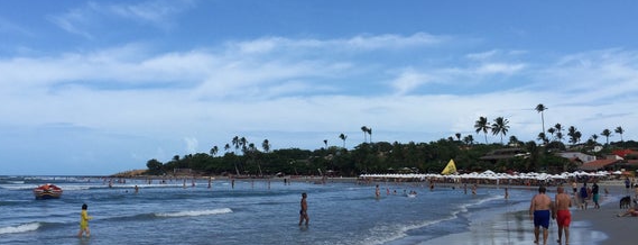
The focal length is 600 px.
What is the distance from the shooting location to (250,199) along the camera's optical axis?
170 ft

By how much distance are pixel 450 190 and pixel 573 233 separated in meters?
51.9

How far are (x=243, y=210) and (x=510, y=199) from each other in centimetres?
2038

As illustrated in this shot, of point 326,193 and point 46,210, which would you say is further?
point 326,193

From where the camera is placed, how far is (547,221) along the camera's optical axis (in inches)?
519

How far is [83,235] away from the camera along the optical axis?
20.4 metres

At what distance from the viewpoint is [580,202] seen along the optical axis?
29.2m

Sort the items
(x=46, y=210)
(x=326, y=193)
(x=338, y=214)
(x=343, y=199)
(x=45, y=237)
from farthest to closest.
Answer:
1. (x=326, y=193)
2. (x=343, y=199)
3. (x=46, y=210)
4. (x=338, y=214)
5. (x=45, y=237)

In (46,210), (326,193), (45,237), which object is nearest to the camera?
(45,237)

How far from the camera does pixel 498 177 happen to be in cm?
6973

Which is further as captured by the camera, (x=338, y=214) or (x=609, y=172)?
(x=609, y=172)

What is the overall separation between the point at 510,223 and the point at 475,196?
30.1 metres

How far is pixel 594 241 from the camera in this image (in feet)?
48.1

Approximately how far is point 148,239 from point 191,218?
1028 cm

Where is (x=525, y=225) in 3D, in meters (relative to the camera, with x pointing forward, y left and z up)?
(20.42, -6.95, -3.46)

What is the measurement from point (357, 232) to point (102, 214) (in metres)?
18.8

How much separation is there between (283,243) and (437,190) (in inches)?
2105

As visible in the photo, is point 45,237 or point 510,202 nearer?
point 45,237

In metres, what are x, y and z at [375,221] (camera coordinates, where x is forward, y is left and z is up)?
(24.97, -2.31, -4.10)

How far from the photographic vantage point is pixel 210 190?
3039 inches

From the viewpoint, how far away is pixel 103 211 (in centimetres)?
3583

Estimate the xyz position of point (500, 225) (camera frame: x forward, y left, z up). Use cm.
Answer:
(2089, -626, -354)

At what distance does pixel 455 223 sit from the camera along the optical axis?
922 inches
